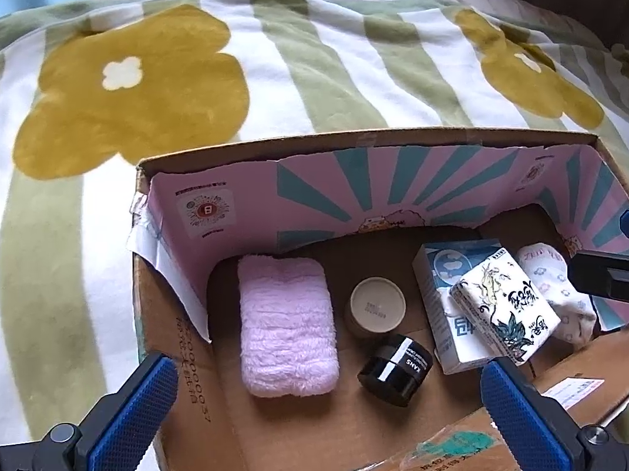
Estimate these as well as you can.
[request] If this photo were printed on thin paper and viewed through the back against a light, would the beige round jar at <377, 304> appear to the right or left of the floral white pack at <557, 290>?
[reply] right
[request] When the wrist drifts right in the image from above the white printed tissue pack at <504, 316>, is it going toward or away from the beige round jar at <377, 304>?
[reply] away from
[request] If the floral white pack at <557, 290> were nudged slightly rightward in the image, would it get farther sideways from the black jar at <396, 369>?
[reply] yes
